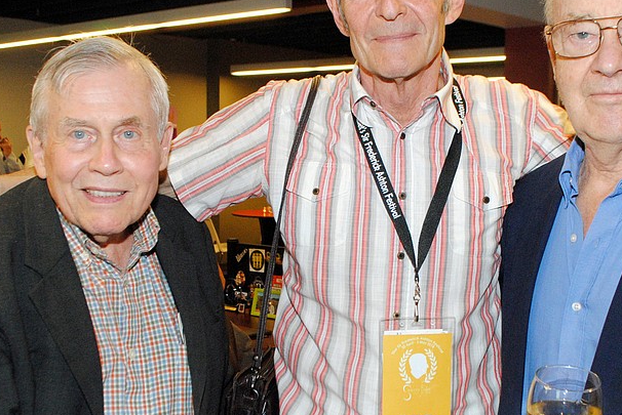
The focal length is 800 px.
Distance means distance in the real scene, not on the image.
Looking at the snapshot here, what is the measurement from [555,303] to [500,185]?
402 mm

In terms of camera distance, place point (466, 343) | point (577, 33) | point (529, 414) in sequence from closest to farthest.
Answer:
point (529, 414) → point (577, 33) → point (466, 343)

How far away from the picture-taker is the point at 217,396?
1.82 metres

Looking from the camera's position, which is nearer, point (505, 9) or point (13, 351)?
point (13, 351)

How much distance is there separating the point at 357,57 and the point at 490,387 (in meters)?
0.85

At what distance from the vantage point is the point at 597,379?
126cm

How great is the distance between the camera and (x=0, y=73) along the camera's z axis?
1326cm

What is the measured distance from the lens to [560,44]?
1.56 m

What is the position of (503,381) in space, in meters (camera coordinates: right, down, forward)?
(0.41, 0.37, 1.66)

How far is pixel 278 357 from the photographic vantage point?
2036mm

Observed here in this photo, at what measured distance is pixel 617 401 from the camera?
1362 mm

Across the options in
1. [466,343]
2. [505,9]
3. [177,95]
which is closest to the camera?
[466,343]

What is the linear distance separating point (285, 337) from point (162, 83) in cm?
69

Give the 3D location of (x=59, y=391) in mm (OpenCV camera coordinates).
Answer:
(-486, 357, 1547)

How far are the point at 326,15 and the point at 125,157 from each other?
10.5 metres

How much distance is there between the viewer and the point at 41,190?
5.56 ft

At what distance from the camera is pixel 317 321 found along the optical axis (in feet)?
6.21

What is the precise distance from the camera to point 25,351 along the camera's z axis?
1.53 m

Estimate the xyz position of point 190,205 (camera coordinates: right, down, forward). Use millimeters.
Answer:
(-308, -4, 2058)

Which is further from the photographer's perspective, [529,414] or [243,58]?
[243,58]

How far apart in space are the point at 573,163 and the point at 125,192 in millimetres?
938

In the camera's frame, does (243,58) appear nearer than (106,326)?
No

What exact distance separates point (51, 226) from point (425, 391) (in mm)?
865
